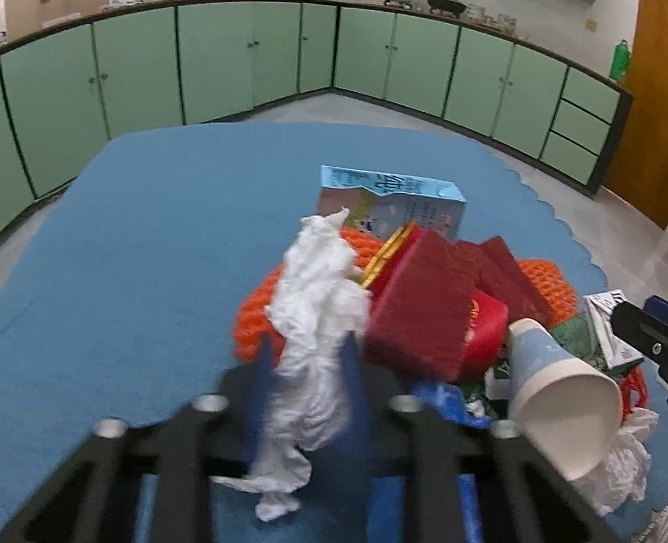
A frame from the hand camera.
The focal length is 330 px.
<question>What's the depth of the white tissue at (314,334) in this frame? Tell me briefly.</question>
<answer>About 11.2 cm.</answer>
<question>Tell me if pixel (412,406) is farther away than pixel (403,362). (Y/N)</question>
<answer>N</answer>
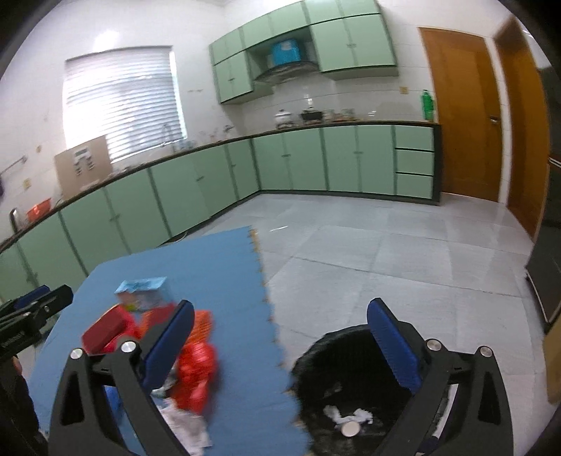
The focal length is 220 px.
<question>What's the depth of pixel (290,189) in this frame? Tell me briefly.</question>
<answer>About 252.1 cm.</answer>
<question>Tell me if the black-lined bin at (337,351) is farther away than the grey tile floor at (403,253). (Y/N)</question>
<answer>N</answer>
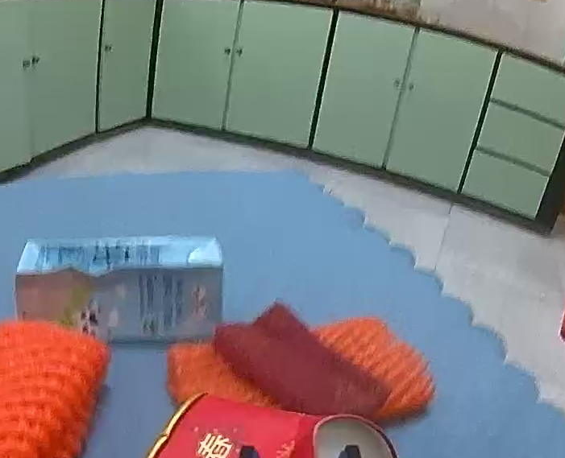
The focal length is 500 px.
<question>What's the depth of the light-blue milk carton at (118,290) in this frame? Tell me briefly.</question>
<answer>About 25.9 cm.</answer>
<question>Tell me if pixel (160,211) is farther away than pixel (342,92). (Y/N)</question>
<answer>N</answer>
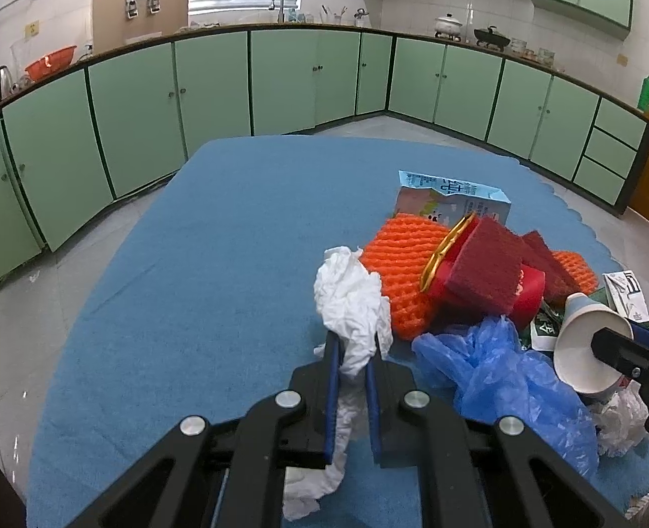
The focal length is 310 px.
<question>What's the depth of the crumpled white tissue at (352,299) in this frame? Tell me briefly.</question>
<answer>About 12.4 cm.</answer>
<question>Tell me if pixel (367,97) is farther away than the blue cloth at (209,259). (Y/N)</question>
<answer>Y</answer>
